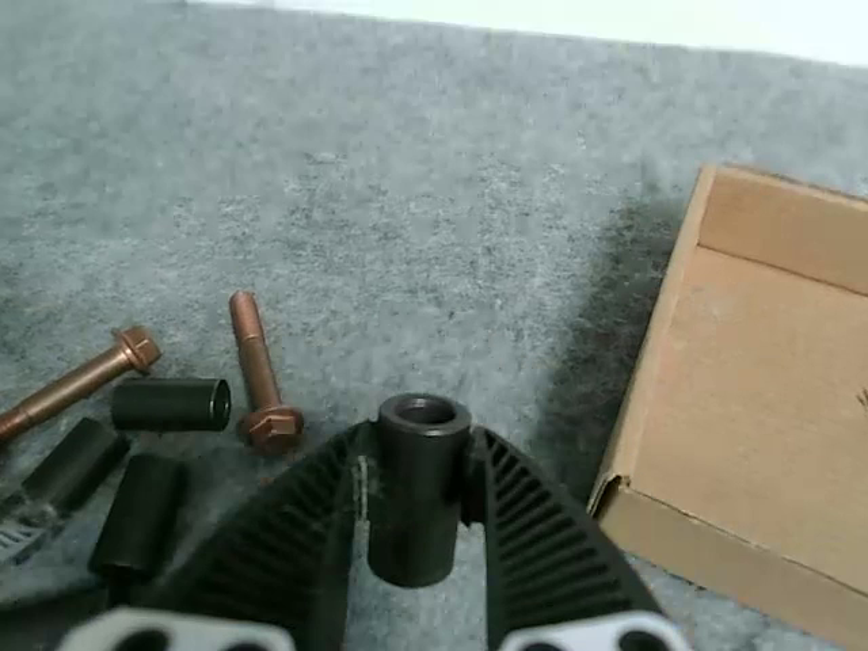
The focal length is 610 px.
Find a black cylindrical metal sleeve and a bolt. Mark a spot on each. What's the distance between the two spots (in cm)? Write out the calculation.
Black cylindrical metal sleeve: pixel (421, 427), depth: about 11.8 cm
Bolt: pixel (273, 426), depth: about 19.4 cm
Offset in the image plane: about 5.2 cm
Depth offset = 19.4 - 11.8 = 7.6 cm
Straight-line distance = sqrt(offset in the image plane^2 + depth offset^2) = sqrt(5.2^2 + 7.6^2) = 9.2 cm
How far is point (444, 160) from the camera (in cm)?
31.2
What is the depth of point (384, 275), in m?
0.258
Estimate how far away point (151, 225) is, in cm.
27.3
